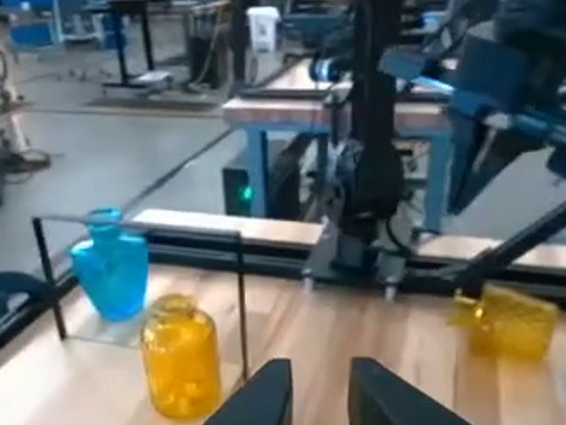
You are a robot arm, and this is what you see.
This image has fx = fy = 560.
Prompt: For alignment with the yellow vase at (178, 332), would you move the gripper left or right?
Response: left

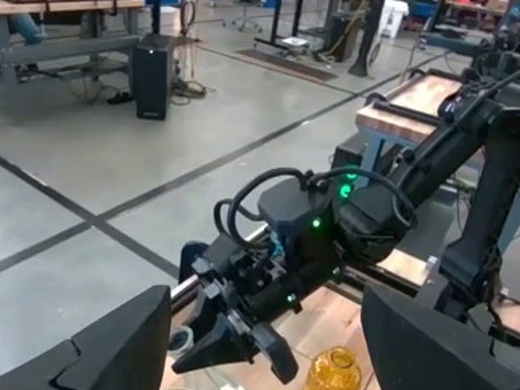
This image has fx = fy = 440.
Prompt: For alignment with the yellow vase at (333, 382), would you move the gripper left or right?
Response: right

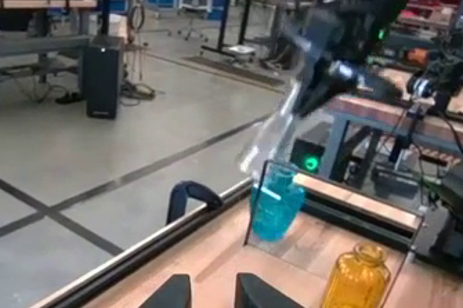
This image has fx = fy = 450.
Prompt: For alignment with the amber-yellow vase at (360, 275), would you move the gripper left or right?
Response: right

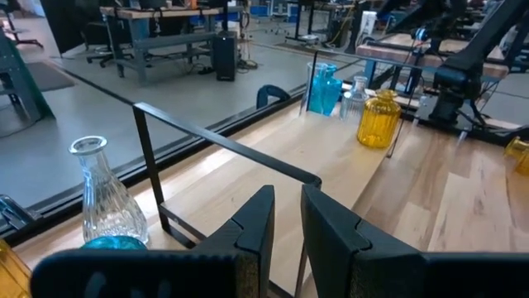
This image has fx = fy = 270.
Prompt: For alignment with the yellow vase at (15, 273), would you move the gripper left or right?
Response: left

